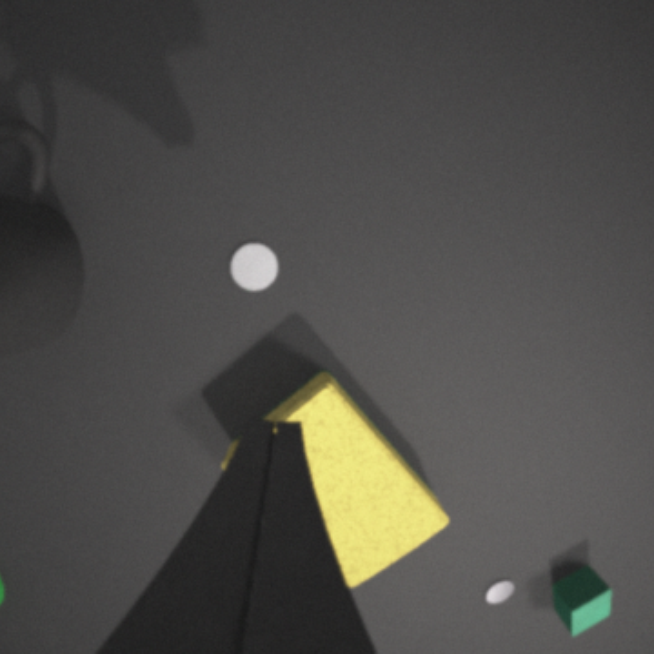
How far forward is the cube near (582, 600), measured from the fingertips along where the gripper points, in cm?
about 2.8 centimetres
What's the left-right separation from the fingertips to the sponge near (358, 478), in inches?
right by 1.2 inches
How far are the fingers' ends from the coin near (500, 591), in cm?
about 24.8 centimetres
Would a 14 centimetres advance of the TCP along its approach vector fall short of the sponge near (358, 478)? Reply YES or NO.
NO
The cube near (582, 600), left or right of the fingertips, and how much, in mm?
right by 199 millimetres
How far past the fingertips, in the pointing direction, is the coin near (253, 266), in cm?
about 11.5 centimetres
